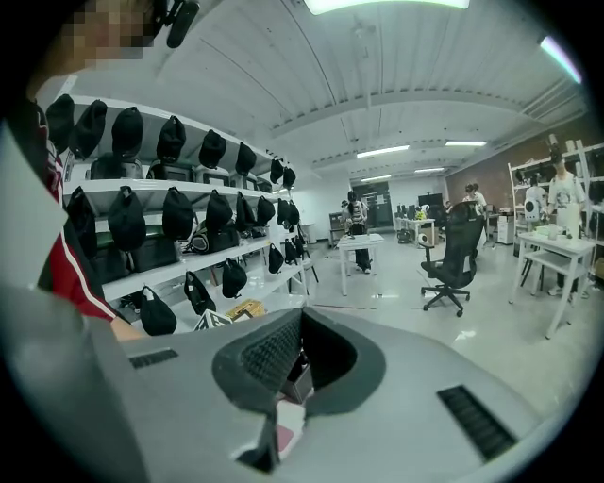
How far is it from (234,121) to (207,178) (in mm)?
1666

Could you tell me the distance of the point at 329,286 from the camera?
230.2 centimetres

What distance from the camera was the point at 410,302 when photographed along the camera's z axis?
4.609 ft

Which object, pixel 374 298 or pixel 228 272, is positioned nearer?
pixel 228 272

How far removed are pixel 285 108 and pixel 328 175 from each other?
2773mm

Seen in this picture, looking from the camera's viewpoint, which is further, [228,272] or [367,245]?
[367,245]

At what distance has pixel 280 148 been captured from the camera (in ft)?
9.28

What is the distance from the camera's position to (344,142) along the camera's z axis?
291.4cm

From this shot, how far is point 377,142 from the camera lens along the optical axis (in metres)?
2.90

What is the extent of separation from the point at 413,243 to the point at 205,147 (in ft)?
16.74

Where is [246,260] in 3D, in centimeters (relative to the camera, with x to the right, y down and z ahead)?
(-152.2, 58.3, 380.3)

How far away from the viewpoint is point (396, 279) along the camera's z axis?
201.4cm

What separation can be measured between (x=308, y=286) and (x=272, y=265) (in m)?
1.45

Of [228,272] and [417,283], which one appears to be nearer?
[228,272]

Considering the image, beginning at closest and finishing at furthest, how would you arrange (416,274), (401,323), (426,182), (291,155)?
(401,323) < (416,274) < (291,155) < (426,182)

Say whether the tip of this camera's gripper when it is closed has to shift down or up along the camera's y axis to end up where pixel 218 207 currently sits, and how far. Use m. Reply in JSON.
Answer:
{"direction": "up", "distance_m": 0.232}

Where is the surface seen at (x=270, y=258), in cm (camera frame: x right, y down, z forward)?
(-26.2, 16.1, 118.2)

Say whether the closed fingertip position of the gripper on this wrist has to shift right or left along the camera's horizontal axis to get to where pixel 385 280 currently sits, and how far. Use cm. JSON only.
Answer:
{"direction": "right", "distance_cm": 137.5}

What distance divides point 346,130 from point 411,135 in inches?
66.73

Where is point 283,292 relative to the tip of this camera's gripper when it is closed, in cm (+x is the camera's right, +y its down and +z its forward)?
(-26.4, 75.6, 198.1)

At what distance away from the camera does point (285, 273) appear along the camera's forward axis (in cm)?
153.1

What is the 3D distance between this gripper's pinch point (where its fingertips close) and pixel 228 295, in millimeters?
848

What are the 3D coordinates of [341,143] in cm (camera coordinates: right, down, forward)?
(94.8, -229.4, 295.2)

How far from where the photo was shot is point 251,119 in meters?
1.75

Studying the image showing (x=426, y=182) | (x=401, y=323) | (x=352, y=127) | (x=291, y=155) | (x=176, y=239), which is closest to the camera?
(x=176, y=239)

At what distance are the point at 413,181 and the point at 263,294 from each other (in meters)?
5.43

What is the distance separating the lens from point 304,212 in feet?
15.40
